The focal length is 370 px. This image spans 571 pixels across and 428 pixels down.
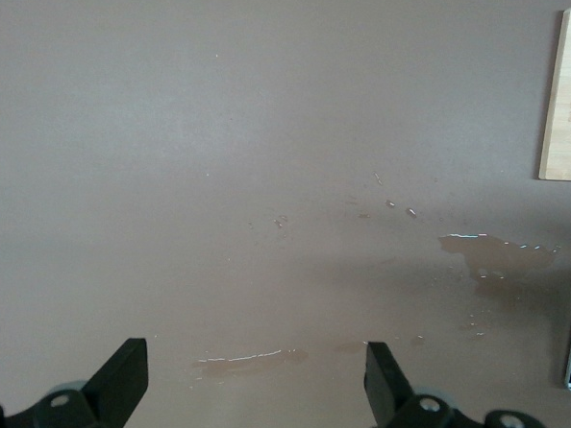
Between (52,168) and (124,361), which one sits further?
(52,168)

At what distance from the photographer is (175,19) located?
545mm

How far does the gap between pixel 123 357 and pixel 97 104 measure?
21.04 inches

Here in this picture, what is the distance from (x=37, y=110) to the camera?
0.566m

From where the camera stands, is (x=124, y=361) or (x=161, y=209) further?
(x=161, y=209)

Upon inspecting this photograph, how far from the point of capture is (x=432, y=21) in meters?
0.540

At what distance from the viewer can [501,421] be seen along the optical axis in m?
0.095

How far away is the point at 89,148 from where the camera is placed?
0.573 meters

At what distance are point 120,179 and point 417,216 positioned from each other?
0.467 m

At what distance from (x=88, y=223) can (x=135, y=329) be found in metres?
0.192

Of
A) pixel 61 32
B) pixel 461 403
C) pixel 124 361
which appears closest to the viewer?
pixel 124 361

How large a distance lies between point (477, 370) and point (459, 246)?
0.218 meters

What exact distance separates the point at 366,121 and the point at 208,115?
0.238 metres

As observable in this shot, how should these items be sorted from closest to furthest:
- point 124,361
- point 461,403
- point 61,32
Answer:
point 124,361 < point 61,32 < point 461,403

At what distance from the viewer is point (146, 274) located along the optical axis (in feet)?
1.970

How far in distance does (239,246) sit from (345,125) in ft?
0.812

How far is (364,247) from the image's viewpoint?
0.588m

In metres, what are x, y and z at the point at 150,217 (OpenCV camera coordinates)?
(-0.214, 0.006, 0.587)

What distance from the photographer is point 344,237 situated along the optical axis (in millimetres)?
587

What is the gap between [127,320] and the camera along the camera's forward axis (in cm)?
61.2

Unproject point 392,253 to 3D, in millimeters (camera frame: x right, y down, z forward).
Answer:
(169, 63, 589)

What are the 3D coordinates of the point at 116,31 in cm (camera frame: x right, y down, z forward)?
(-24.9, -27.0, 54.8)

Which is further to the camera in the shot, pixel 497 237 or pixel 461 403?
pixel 461 403
